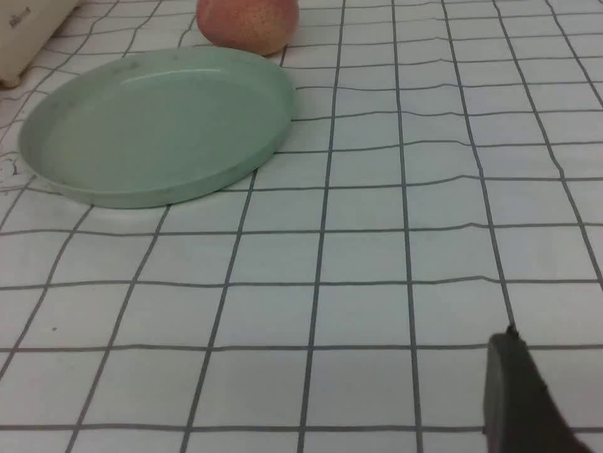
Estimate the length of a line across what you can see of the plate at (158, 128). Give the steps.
Actual size ≈ 18.2 cm
Edges: (24, 162), (293, 94)
Size in pixels = √((293 − 24)² + (162 − 94)²) = 277 px
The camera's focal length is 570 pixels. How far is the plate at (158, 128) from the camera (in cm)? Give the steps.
Depth = focal length × actual size / size in pixels = 570 × 18.2 / 277 = 37.5 cm
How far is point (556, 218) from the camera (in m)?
0.316
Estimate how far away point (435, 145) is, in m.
0.373
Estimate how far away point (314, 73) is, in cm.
45.7
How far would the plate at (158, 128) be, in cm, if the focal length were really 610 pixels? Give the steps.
Depth = focal length × actual size / size in pixels = 610 × 18.2 / 277 = 40.1 cm
